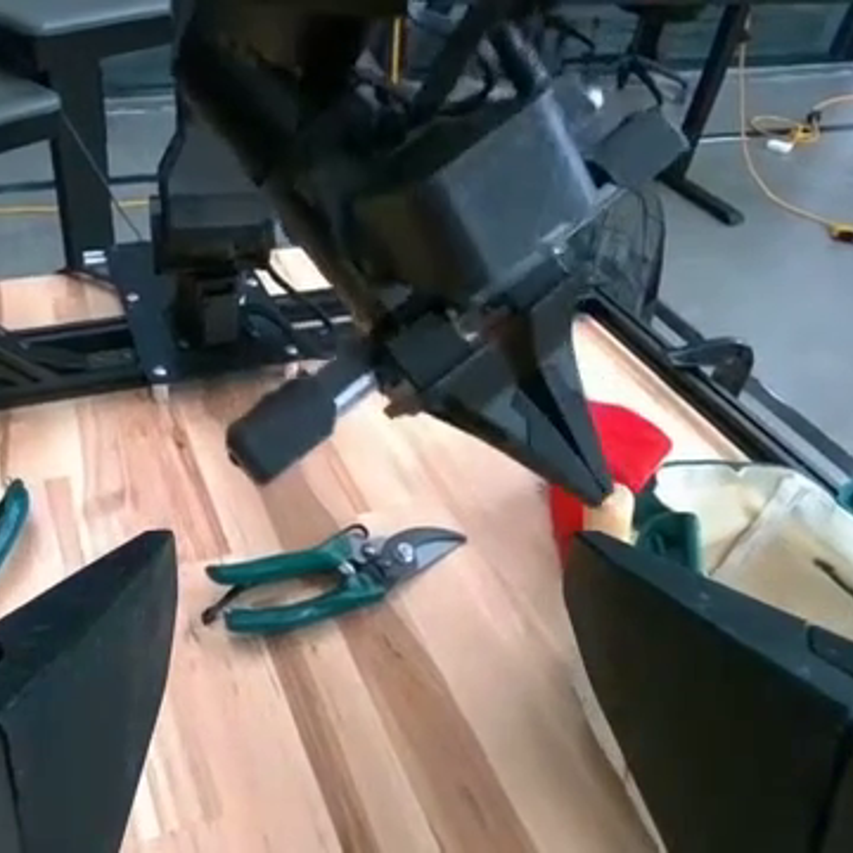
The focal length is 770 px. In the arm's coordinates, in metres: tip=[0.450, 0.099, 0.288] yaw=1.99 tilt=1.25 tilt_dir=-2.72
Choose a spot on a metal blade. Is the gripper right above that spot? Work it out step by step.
Metal blade: at (418, 548)
Going straight down, the gripper lands: below the image
Offset right in the image ≈ 0.057 m
Offset up in the image ≈ 0.266 m
Image right, in the arm's axes = (cos(yaw), sin(yaw)) = (cos(1.99), sin(1.99)) = (-0.407, 0.913)
Image up, in the arm's axes = (-sin(yaw), cos(yaw)) = (-0.913, -0.407)
Move = offset right × image right + offset up × image up = 0.057 × (-0.407, 0.913) + 0.266 × (-0.913, -0.407) = (-0.266, -0.056) m
Goal = tip + move = (0.450, 0.099) + (-0.266, -0.056) = (0.184, 0.043) m
Distance to move = √((-0.266)² + (-0.056)²) = 0.272 m
Lined up (within 0.02 m)? 0.272 ≥ 0.02, so no
